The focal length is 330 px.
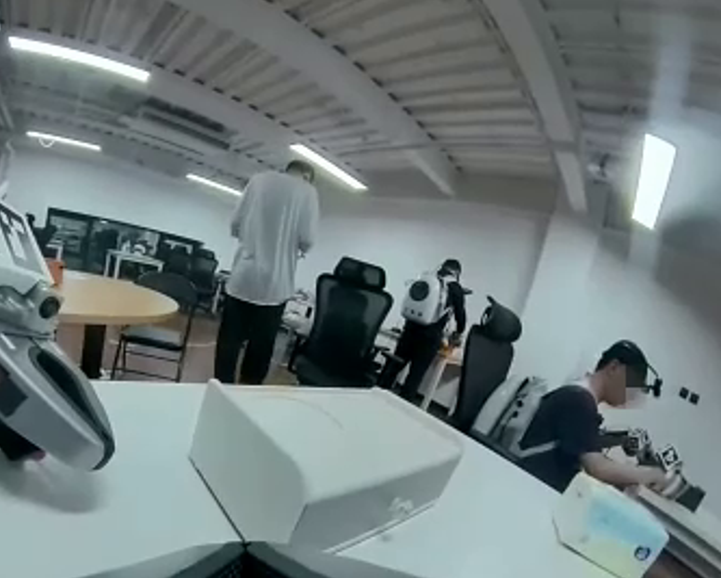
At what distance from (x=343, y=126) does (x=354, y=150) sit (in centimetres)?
46.1

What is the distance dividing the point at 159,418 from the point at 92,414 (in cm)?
15.0

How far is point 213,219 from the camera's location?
5529mm

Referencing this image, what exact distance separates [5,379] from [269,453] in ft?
0.535

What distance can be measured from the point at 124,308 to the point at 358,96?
10.251ft

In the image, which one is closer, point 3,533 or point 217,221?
point 3,533

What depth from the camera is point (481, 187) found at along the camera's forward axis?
427.6 centimetres

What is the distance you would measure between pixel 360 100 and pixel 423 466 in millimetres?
3575

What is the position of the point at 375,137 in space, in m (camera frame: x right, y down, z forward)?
(0.247, -1.847, 4.196)

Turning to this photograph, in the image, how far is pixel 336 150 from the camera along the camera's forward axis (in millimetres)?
4747

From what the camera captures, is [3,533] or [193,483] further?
[193,483]

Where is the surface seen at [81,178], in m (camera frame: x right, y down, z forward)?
(-4.182, -2.121, 4.099)

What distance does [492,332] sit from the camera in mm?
1552

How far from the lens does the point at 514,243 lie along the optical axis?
3.901 meters

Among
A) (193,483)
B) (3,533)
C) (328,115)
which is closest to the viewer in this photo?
(3,533)

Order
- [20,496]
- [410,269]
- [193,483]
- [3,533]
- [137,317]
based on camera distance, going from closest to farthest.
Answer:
[3,533] < [20,496] < [193,483] < [137,317] < [410,269]

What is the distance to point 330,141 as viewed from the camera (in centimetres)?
457.2

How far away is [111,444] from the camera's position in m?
0.138

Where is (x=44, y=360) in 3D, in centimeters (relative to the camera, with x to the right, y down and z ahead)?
(-19.9, 3.4, 14.3)

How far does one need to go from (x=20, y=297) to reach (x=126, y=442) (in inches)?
6.16

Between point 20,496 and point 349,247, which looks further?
point 349,247

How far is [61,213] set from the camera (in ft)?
12.567

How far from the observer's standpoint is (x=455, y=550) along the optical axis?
0.249 meters
